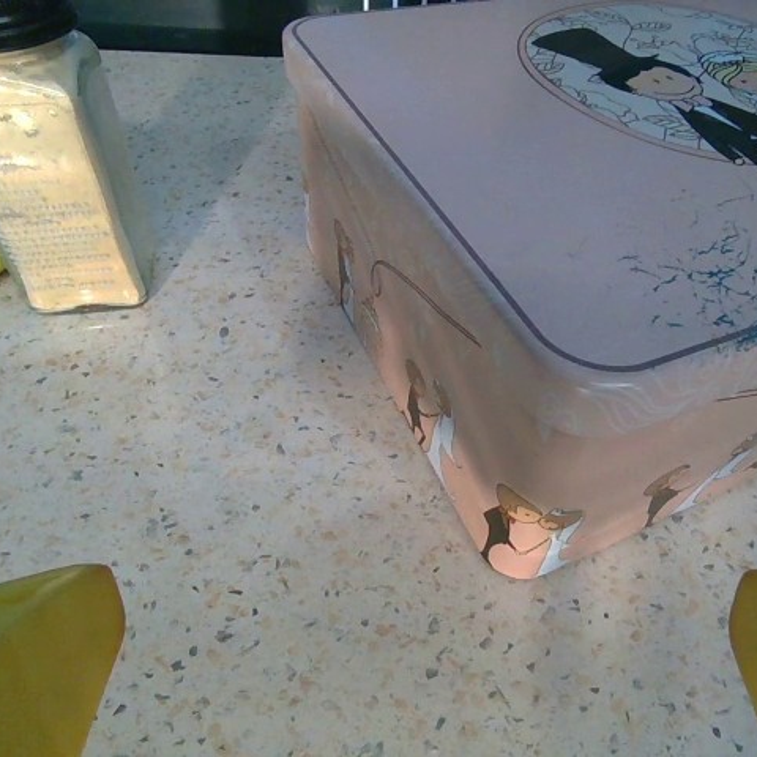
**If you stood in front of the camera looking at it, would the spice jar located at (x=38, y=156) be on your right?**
yes

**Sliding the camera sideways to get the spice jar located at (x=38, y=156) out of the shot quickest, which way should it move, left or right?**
right

